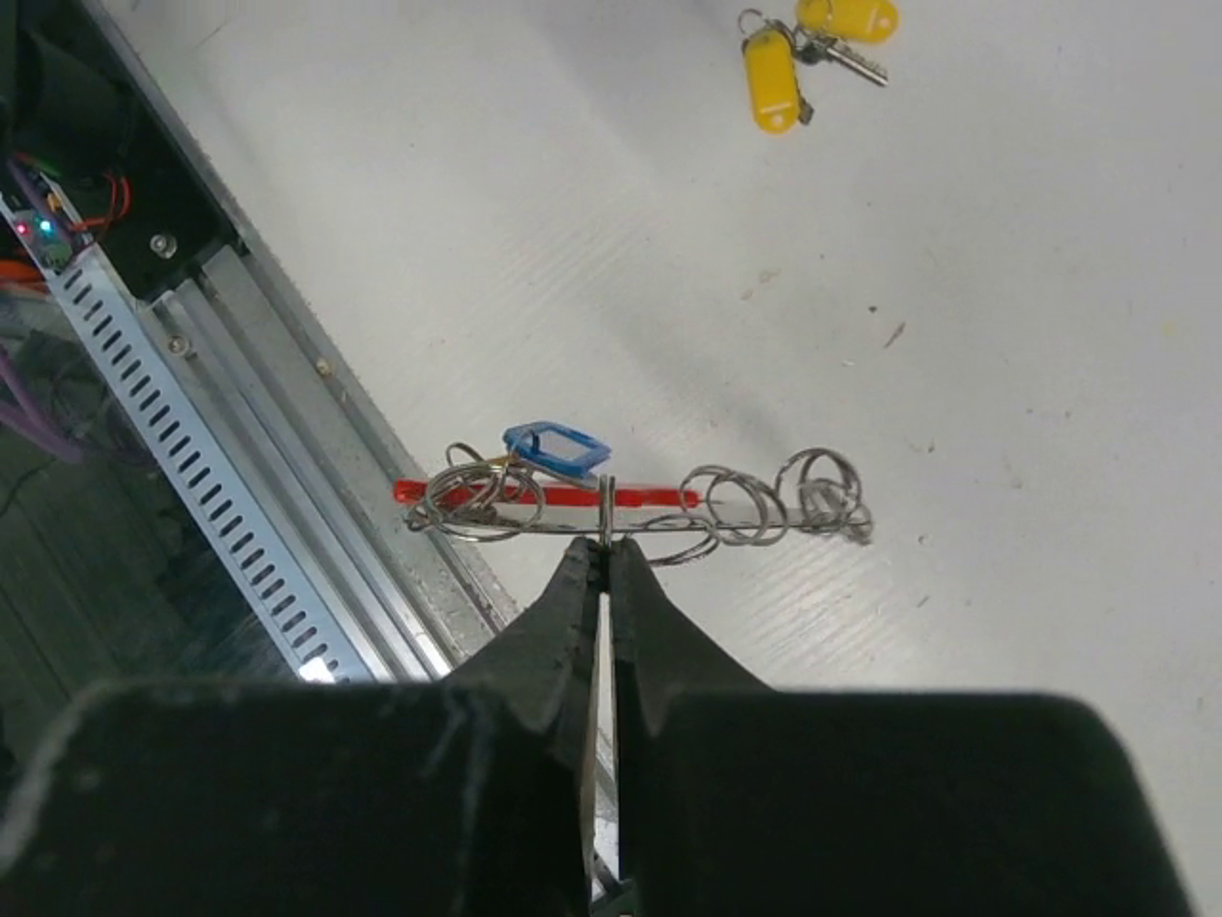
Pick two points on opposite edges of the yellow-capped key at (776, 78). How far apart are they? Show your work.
Real span ≈ 2.3 cm
Endpoints: (748, 87), (796, 72)
Span in pixels = sqrt((796 - 748)^2 + (87 - 72)^2) = 50 px
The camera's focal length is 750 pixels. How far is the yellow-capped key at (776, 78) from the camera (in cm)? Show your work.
Distance = focal length * real span / span in pixels = 750 * 2.3 / 50 = 34.5 cm
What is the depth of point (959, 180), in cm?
35.1
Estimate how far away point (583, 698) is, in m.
0.072
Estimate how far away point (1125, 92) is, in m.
0.339
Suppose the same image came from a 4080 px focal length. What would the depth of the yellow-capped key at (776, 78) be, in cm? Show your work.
Distance = focal length * real span / span in pixels = 4080 * 2.3 / 50 = 187.7 cm
